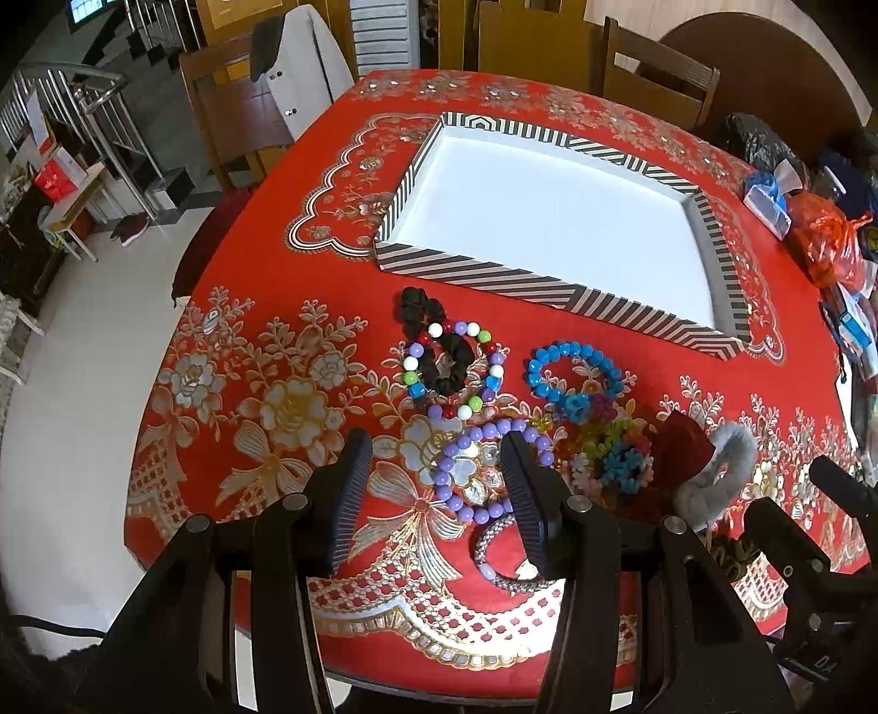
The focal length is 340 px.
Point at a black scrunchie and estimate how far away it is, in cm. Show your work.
Position in the image: (418, 311)
Opposite edges: (403, 289), (427, 325)
Size in the image = √((427 - 403)² + (325 - 289)²) = 43 px
Actual size ≈ 3.0 cm
Depth = focal length · actual size / size in the image = 340 · 3.0 / 43 = 23.7 cm
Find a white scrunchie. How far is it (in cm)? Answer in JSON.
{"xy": [702, 499], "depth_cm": 15.3}
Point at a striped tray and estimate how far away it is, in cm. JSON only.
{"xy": [724, 340], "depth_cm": 20.4}
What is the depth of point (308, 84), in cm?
59.6
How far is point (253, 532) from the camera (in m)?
0.069
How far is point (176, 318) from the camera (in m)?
1.141
